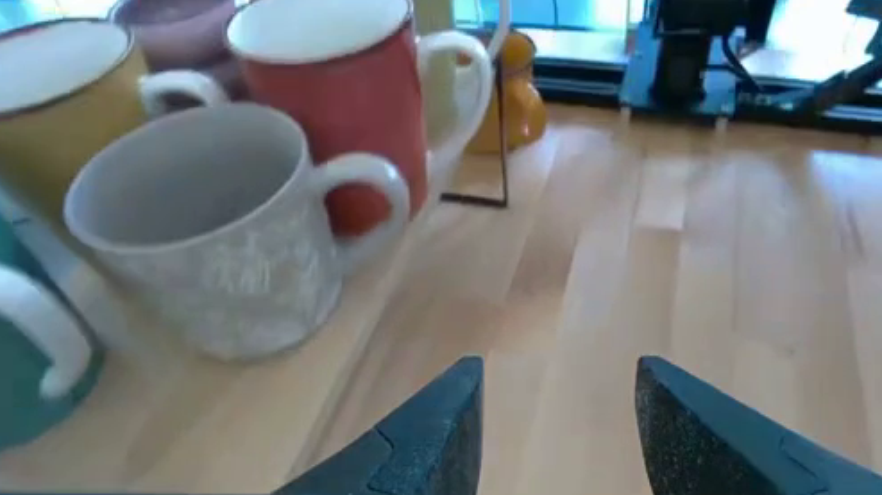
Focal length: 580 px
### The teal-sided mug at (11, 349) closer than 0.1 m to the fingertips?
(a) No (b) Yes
a

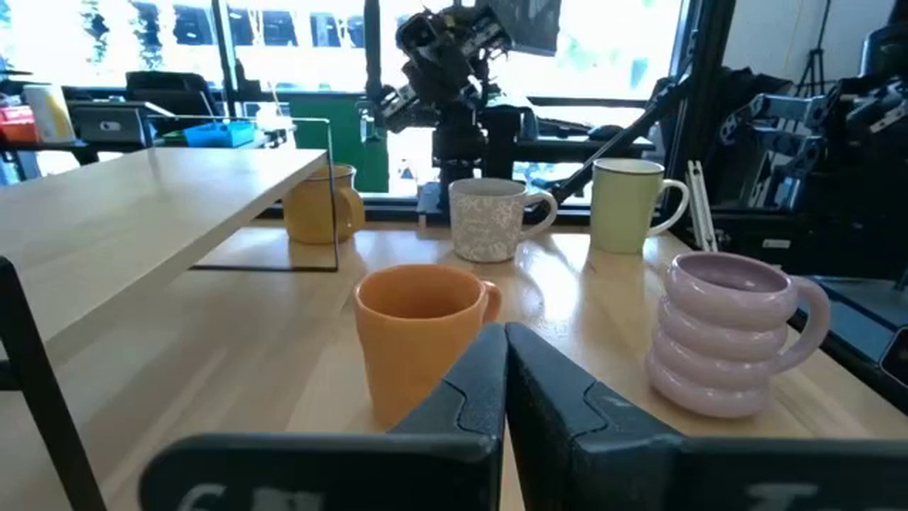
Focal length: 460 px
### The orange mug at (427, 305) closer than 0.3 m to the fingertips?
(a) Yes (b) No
a

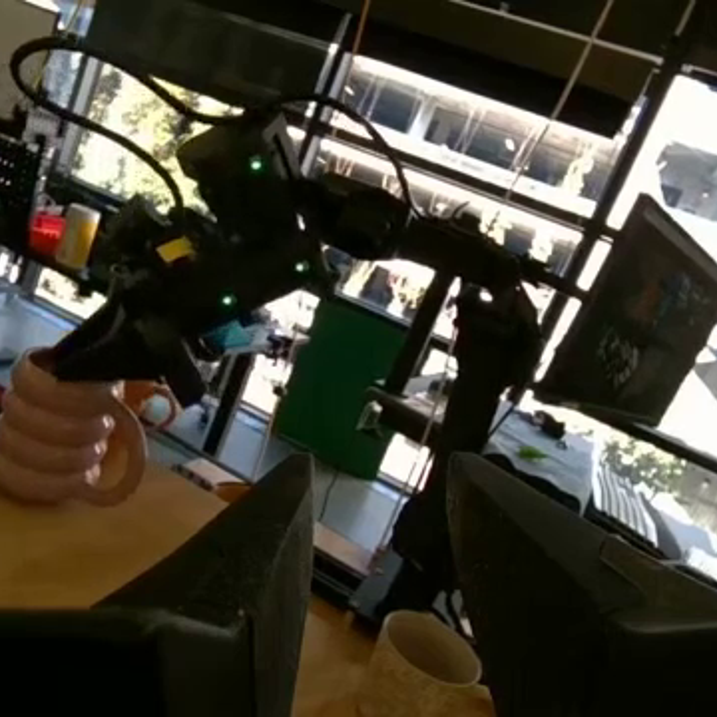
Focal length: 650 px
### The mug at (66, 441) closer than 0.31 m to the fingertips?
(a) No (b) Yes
a

